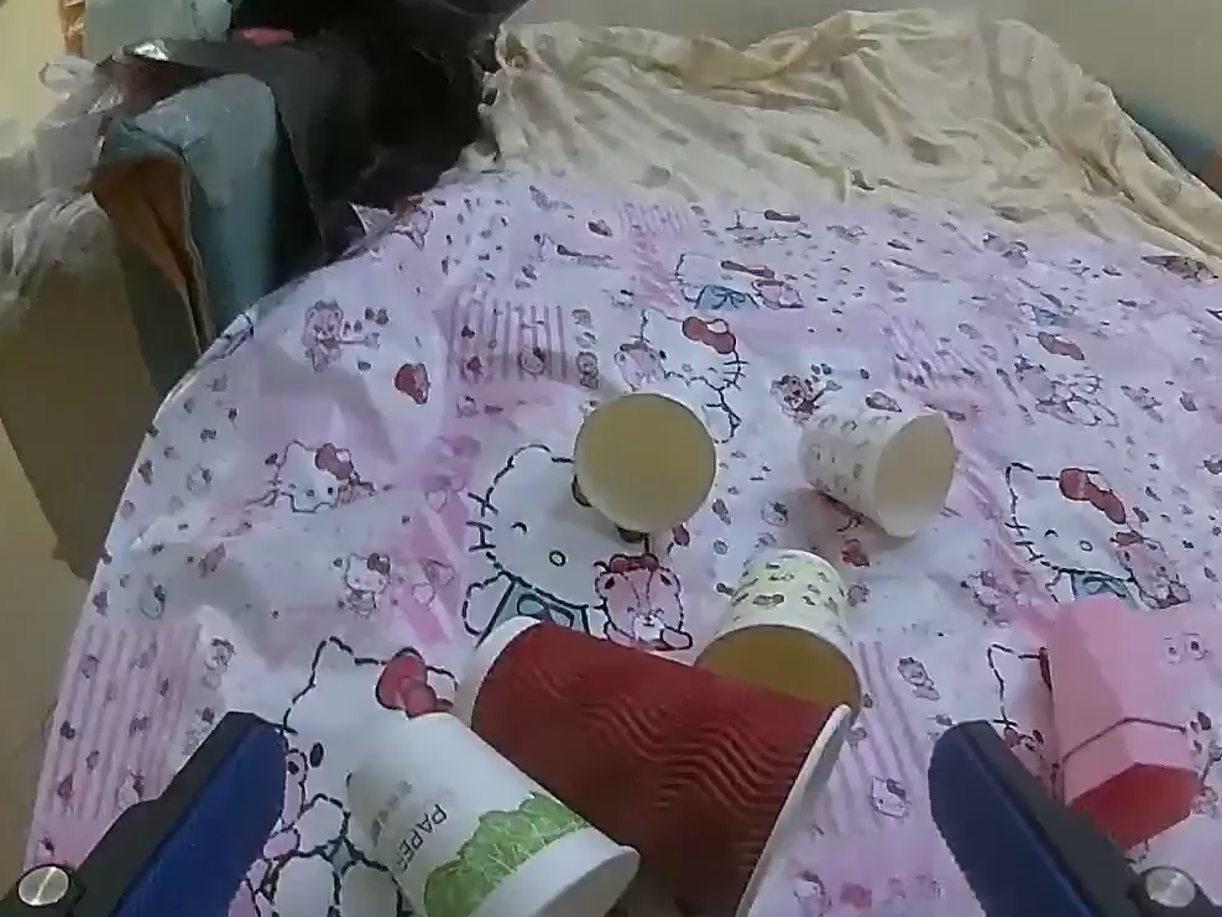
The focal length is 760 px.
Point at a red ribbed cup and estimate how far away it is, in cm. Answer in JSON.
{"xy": [663, 764], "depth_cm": 22.8}
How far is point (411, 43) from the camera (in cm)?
94.2
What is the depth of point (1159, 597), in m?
0.379
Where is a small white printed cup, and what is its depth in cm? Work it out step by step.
Location: (877, 459)
Endpoints: (876, 411), (881, 530)
Size in the image = sqrt((881 - 876)^2 + (530 - 411)^2) = 119 px
Real size ≈ 6.4 cm
Distance = focal length * real size / size in the image = 760 * 6.4 / 119 = 40.9 cm
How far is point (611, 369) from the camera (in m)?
0.504
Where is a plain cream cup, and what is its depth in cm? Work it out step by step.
Location: (643, 459)
Endpoints: (574, 465), (716, 465)
Size in the image = 716 - 574 = 142 px
Real size ≈ 7.1 cm
Distance = focal length * real size / size in the image = 760 * 7.1 / 142 = 38.0 cm
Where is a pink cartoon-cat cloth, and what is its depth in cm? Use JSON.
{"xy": [971, 328], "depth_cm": 59.2}
